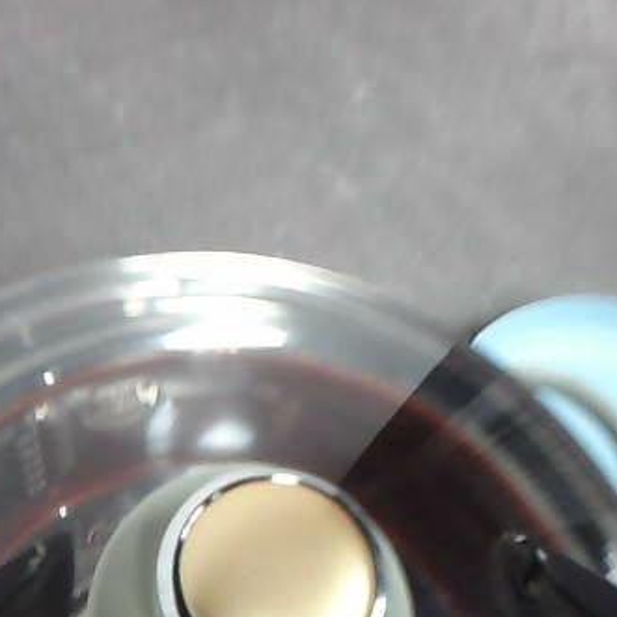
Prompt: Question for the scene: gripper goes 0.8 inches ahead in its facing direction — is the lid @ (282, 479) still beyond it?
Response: yes

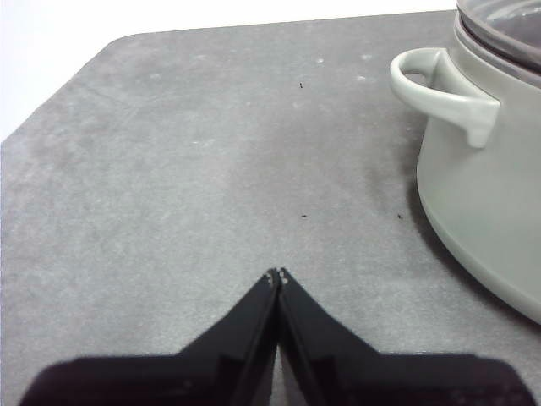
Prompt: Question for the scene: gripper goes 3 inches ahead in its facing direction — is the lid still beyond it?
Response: yes

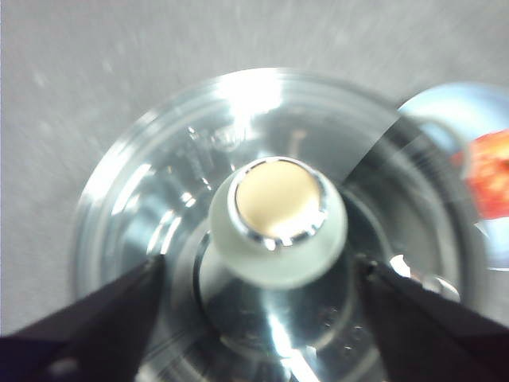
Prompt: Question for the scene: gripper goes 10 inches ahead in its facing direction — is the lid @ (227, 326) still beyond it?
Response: no

